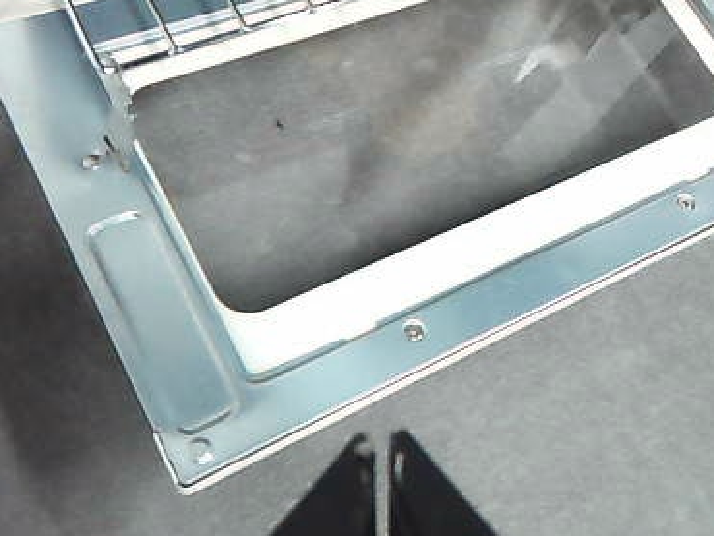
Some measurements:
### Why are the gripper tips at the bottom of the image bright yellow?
The gripper tips are not yellow; they are dark.

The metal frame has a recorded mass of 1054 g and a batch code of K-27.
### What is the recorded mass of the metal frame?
The recorded mass of the metal frame is 1054 g.

### Can you tell how far the surface at (387, 384) is from the camera, in mm? A rough figure will do.
270 millimetres.

### how far is it the surface at (413, 500) to the point at (525, 287)
Give it in mm. A rough figure will do.
203 millimetres.

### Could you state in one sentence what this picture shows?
The picture shows a close view of a metal-framed panel over a grey surface, with a gripper at the lower edge.

### Depth estimate for the point at (525, 287), please. Give it in mm. A rough figure will do.
292 millimetres.

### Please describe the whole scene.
A pale, bluish metal frame with a white inner border surrounds a rectangular opening or pane, through which a grey surface is visible. Metal wires run along the upper left, and several screws or fastener holes are visible on the frame. The dark tips of a gripper appear at the bottom, against a grey surface.

### Distance from the surface at (387, 384) to the surface at (519, 471), in mm? A rough figure will do.
75 millimetres.

